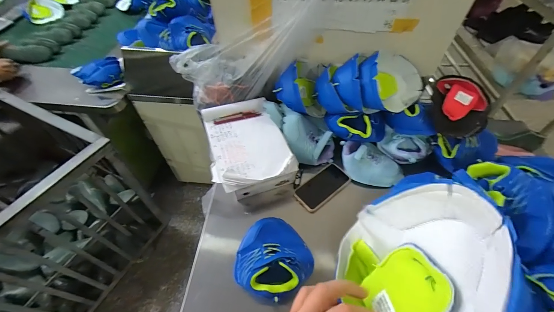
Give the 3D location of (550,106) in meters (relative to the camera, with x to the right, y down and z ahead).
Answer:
(1.848, -0.333, 1.703)

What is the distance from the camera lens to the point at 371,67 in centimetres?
64.4

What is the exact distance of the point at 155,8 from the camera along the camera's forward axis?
2.885 ft

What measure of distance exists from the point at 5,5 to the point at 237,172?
5.556 ft

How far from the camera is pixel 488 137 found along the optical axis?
69.4 centimetres

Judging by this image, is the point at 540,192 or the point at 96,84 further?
the point at 96,84

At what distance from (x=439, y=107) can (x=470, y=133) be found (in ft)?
0.33

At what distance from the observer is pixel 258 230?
2.010ft

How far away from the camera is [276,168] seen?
2.115ft

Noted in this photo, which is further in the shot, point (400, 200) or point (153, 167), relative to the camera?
point (153, 167)

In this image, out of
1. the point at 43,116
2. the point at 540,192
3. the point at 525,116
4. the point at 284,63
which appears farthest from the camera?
the point at 525,116

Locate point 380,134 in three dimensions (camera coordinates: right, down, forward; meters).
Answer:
(0.300, -0.064, 0.730)

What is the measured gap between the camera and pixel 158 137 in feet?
4.02

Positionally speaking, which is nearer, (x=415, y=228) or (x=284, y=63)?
(x=415, y=228)

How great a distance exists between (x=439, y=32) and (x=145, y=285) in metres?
1.68

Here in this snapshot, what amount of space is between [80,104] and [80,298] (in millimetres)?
785

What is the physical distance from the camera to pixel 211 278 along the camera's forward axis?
588 mm

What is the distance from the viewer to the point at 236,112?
0.76 m

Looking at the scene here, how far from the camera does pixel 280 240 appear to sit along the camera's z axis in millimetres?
593

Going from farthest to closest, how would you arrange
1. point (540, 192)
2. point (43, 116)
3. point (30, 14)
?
1. point (30, 14)
2. point (43, 116)
3. point (540, 192)

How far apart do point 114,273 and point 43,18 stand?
4.668 feet

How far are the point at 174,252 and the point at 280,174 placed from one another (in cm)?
114.4

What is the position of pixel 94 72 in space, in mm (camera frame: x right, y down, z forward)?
(-699, -317, 963)
